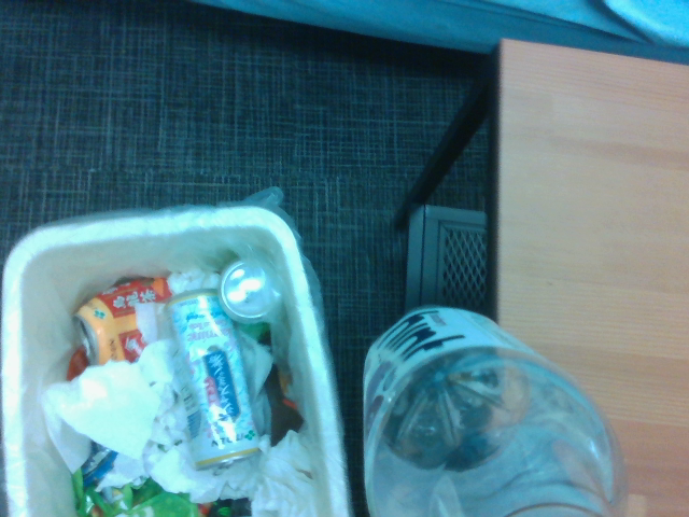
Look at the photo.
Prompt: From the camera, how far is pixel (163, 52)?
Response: Roughly 91.0 cm.

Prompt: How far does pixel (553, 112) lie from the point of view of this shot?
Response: Roughly 47.1 cm.

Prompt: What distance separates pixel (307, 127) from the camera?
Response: Roughly 91.0 cm.

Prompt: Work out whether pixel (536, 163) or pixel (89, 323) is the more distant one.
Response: Pixel (89, 323).

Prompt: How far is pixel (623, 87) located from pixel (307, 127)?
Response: Roughly 50.4 cm.

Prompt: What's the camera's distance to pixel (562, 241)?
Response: Roughly 45.4 cm.

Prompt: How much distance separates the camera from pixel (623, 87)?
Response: Roughly 48.0 cm.

